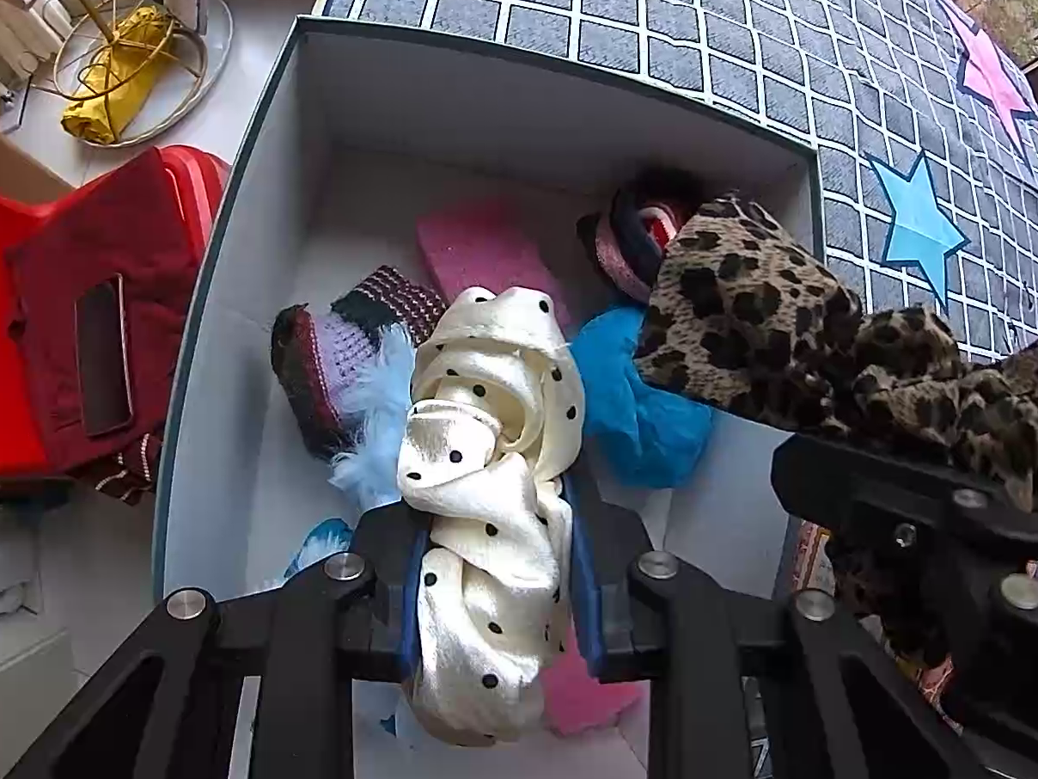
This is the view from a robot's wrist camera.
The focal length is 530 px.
The blue cloth at (631,400) — depth (m)? Answer in a sentence.

It's about 0.205 m away.

What width must the gripper clear to close on the cream polka-dot scarf at (491,477) (m)? Tell me briefly.

About 0.029 m.

Quick one: the pink cloth at (485,254) or the open white box at (511,107), which is farther out from the camera? Tell me briefly.

the pink cloth

Which is nearest the camera out of the cream polka-dot scarf at (491,477) and the phone at (104,357)? Tell me briefly.

Closer: the cream polka-dot scarf

